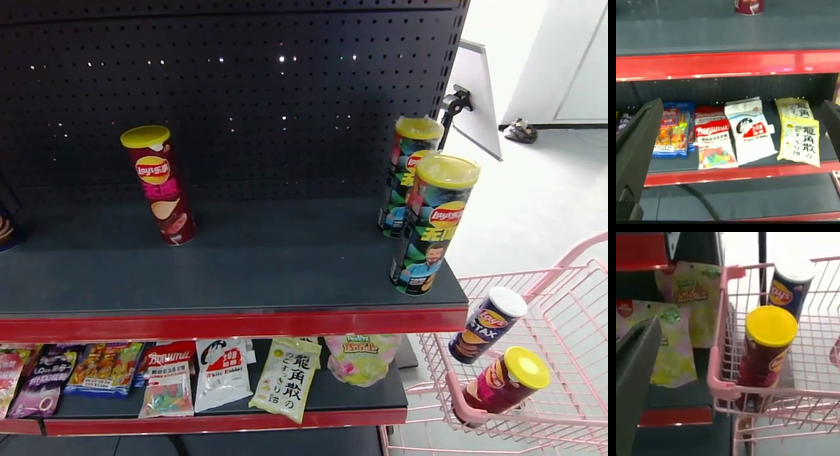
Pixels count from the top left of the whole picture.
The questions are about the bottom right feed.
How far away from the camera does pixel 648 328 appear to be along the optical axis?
0.360ft

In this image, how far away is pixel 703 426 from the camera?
1.045m

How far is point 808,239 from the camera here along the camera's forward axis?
200.6 cm

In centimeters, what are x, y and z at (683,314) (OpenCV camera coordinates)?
(-8.4, -5.6, 59.4)

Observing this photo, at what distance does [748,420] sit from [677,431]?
23.8 cm

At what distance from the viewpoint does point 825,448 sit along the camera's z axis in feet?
3.470

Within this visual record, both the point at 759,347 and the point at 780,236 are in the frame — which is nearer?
the point at 759,347

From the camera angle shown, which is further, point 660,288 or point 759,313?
point 660,288

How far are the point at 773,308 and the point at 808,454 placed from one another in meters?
0.790

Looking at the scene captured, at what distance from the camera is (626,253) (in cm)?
37.0

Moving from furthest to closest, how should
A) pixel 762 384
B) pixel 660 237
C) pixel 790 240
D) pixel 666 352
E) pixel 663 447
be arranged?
1. pixel 790 240
2. pixel 663 447
3. pixel 666 352
4. pixel 762 384
5. pixel 660 237

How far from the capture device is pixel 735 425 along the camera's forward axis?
103.4 centimetres

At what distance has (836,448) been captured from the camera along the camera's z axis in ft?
3.456

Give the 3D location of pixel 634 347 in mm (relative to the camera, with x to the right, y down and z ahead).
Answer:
(-30, 1, 101)

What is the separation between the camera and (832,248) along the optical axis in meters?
1.933

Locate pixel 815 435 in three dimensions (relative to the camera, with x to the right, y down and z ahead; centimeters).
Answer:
(30.9, 32.7, 108.4)

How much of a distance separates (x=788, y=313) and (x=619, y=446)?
353mm

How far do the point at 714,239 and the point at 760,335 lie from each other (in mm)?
378

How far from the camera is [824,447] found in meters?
1.060

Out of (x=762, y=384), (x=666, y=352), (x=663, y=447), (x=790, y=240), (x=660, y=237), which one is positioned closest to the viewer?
(x=660, y=237)

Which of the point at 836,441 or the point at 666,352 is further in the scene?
the point at 836,441

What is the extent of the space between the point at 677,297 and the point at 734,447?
0.526 meters

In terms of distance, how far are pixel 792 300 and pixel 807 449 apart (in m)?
0.723
